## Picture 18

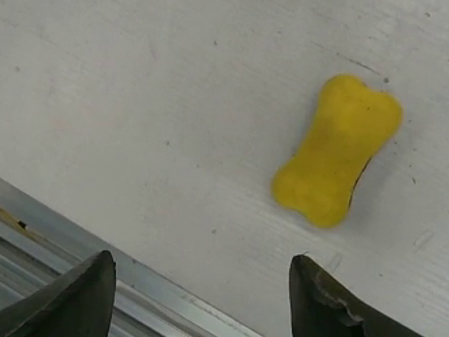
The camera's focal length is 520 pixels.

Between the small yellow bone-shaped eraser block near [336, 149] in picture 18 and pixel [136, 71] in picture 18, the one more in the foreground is the small yellow bone-shaped eraser block near [336, 149] in picture 18.
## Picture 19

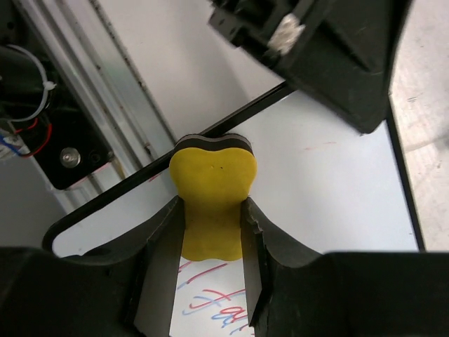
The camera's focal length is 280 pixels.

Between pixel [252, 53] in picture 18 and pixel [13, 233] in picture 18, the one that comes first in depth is pixel [252, 53] in picture 18.
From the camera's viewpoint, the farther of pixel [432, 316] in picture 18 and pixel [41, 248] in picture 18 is pixel [41, 248] in picture 18.
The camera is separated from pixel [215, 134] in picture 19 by 14.2 cm.
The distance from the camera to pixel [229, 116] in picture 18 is 28.7 cm.
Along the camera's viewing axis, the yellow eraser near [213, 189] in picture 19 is 13.5 cm out.
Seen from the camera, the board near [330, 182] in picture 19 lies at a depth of 16.7 cm.
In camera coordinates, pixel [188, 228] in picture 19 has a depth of 14.6 cm.
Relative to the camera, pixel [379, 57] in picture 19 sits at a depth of 11.9 cm.
